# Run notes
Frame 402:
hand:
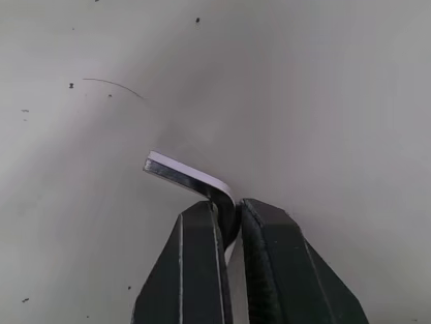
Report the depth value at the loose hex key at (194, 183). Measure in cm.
10.1
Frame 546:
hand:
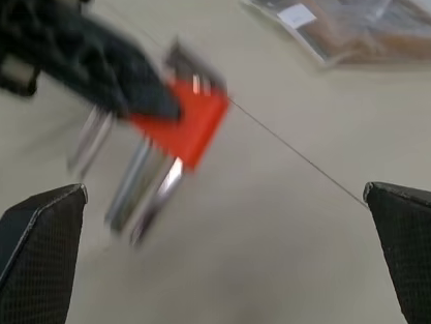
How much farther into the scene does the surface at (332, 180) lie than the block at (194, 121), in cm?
16.7
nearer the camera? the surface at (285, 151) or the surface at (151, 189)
surface at (151, 189)
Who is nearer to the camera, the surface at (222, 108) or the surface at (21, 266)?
surface at (21, 266)
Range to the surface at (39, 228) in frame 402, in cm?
9.8
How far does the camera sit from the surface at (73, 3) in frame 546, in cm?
15.5
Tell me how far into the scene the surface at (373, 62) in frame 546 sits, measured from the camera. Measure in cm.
46.6
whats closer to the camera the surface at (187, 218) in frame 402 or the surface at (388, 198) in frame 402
surface at (187, 218) in frame 402
